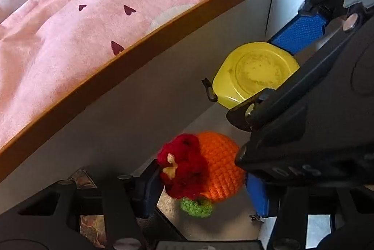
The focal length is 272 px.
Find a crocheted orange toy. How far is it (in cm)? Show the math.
Location: (221, 171)
Edges: (169, 195), (233, 141)
Apparent span = √((233 - 169)² + (195 - 141)²) = 84 px
Real span ≈ 4.4 cm
Distance = focal length × real span / apparent span = 272 × 4.4 / 84 = 14.2 cm
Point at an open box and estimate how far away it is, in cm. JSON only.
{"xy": [98, 80], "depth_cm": 11.8}
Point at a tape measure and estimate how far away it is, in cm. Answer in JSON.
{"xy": [254, 76], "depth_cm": 16.1}
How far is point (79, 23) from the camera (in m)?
0.23
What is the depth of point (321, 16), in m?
0.13
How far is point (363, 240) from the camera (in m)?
0.06
